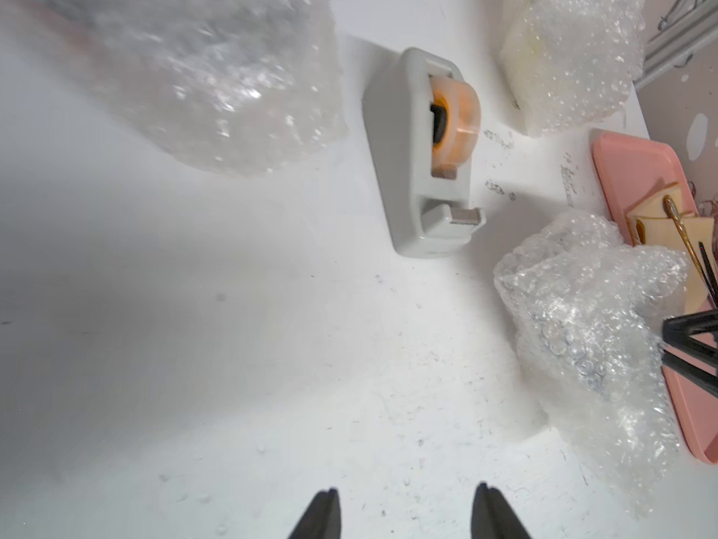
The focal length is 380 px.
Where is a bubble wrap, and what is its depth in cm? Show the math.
Location: (573, 27)
Endpoints: (499, 50), (644, 50)
Span in pixels = 644 - 499 = 145 px
Real span ~ 13.2 cm
Depth = focal length * real span / span in pixels = 380 * 13.2 / 145 = 34.6 cm
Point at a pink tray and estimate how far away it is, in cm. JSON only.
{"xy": [636, 164], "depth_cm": 52.0}
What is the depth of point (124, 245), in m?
0.162
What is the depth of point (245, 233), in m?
0.192
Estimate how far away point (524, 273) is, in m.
0.230
